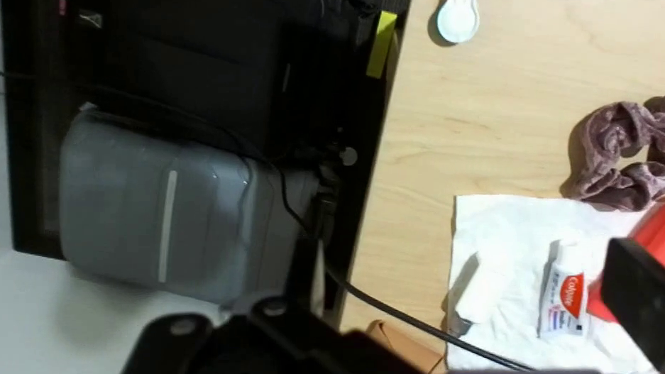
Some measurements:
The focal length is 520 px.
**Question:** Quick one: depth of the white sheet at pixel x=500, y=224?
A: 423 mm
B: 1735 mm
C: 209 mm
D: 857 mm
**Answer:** A: 423 mm

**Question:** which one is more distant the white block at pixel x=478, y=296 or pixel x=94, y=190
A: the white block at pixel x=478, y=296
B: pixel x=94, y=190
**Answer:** B: pixel x=94, y=190

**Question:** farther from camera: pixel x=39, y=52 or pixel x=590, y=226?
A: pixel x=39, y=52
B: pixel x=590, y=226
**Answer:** A: pixel x=39, y=52

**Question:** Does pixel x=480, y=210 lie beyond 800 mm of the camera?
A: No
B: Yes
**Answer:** A: No

